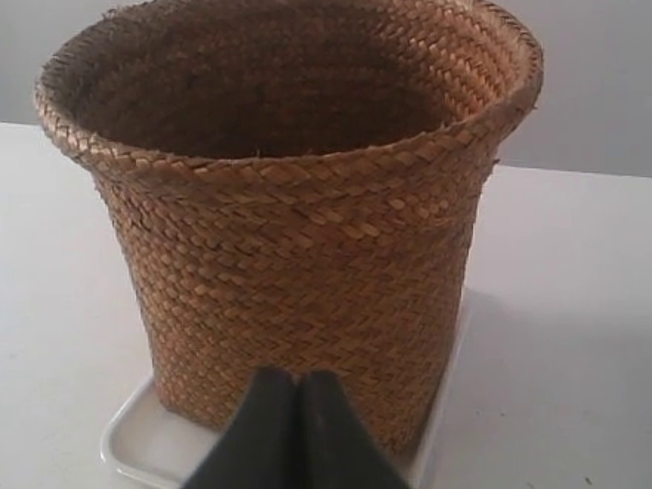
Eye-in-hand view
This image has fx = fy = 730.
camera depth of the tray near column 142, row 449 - 18 inches
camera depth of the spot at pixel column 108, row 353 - 21 inches
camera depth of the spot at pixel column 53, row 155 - 32 inches
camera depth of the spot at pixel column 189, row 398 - 17 inches
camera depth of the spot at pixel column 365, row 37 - 19 inches
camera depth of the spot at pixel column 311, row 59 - 20 inches
